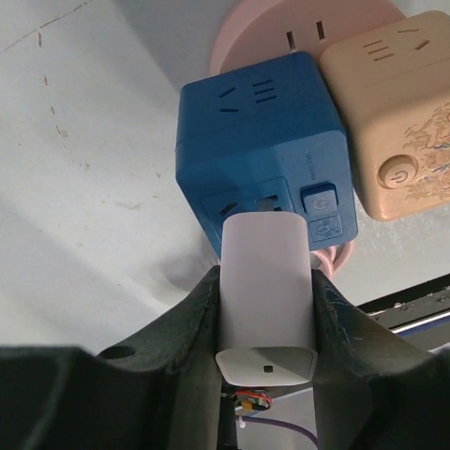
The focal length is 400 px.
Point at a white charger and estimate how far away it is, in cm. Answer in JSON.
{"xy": [265, 356], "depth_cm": 11.1}
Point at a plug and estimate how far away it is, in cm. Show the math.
Pixel: (262, 158)
Endpoints: (177, 180), (346, 142)
Size in the image = √((346 - 177)² + (180 - 142)²) = 173 px
True size ≈ 5.7 cm
Distance = focal length · true size / size in the image = 400 · 5.7 / 173 = 13.2 cm
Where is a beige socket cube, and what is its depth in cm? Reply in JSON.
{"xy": [423, 84], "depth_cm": 13.1}
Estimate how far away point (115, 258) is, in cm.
28.4
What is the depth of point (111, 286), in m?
0.31
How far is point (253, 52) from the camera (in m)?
0.17
